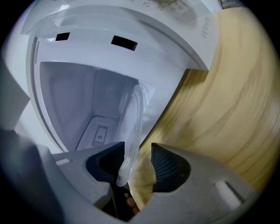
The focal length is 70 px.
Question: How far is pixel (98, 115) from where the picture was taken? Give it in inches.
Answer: 14.7 inches

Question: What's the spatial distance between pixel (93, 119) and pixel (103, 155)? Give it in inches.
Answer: 14.5 inches

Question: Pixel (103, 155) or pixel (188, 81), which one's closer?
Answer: Pixel (103, 155)

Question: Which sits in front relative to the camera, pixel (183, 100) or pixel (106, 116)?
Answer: Pixel (183, 100)

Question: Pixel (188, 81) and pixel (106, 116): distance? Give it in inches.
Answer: 16.9 inches

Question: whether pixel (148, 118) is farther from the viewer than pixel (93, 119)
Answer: No

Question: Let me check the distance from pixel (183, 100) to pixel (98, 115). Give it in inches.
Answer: 16.9 inches

